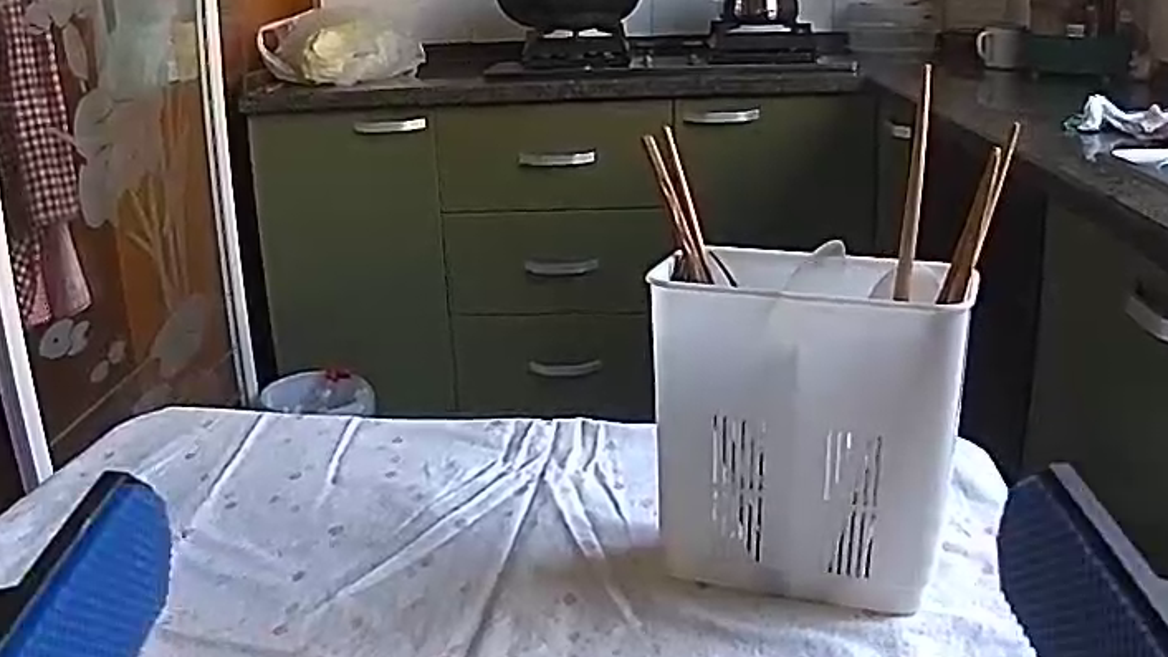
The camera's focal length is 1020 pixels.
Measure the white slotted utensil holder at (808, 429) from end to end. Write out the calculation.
Physical size ≈ 16.0 cm
Edge pixels: (766, 589), (817, 256)
Apparent size = √((817 − 766)² + (589 − 256)²) = 337 px
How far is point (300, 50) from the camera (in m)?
2.019
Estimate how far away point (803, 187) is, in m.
1.955
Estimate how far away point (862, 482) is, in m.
0.419
